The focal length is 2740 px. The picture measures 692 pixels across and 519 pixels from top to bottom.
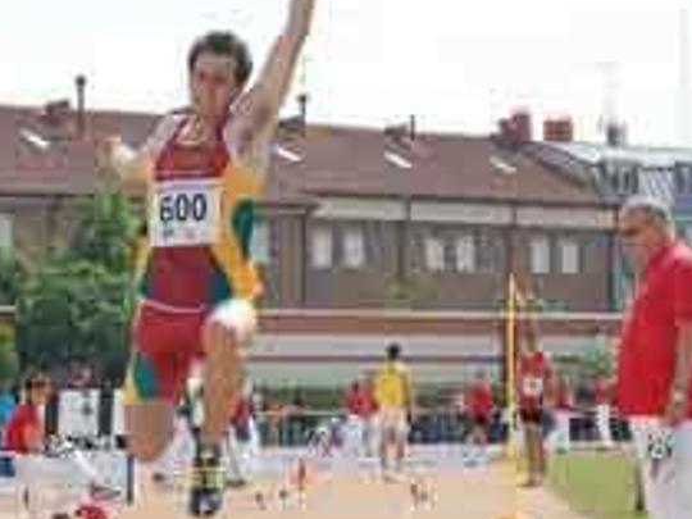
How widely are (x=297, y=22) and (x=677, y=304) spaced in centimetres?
352

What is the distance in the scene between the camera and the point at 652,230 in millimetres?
14800

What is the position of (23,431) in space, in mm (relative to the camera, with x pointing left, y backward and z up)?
(3711, -31536, -1977)

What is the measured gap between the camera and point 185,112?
1221 cm

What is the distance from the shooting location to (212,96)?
38.8 ft

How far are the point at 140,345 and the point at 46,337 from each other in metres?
64.4

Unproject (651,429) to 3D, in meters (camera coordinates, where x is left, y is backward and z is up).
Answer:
(-1.60, -14.28, -0.89)

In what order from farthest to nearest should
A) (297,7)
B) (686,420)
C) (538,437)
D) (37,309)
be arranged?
1. (37,309)
2. (538,437)
3. (686,420)
4. (297,7)

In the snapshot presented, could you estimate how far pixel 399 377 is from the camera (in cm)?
4233

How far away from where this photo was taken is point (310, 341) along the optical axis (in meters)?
73.4

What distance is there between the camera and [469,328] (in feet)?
251

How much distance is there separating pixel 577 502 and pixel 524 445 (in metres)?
7.13

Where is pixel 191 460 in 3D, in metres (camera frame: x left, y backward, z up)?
(0.69, -12.15, -0.89)

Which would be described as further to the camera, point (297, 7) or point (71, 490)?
point (71, 490)

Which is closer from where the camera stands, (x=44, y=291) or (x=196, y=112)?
(x=196, y=112)

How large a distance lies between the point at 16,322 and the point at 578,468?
33.1 metres

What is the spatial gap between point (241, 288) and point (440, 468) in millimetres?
37651

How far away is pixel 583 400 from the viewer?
7318 cm

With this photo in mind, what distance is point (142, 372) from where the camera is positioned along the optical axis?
12114 millimetres

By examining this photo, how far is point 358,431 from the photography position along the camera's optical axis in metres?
54.9

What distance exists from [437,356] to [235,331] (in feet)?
213

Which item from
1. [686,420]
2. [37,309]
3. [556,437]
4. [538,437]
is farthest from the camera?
[37,309]

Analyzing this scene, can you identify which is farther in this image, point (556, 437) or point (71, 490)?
point (556, 437)
